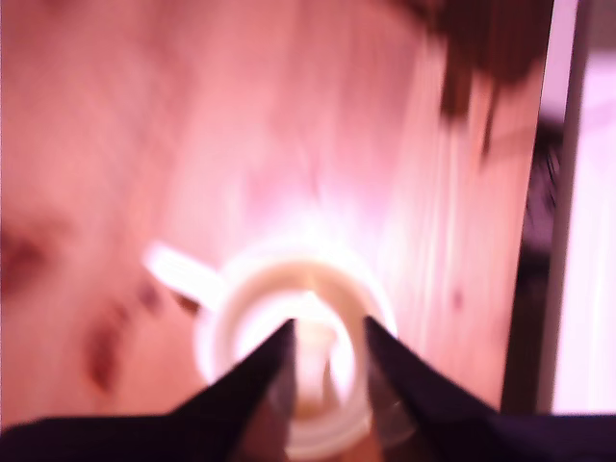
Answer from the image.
The camera is separated from pixel 477,110 by thirty-one centimetres.
The distance between the lens and pixel 591,88 is thirty-one centimetres.
Pixel 544,214 lies at roughly thirty centimetres from the camera.
In this image, the depth of pixel 415,259 is roughly twenty-nine centimetres.
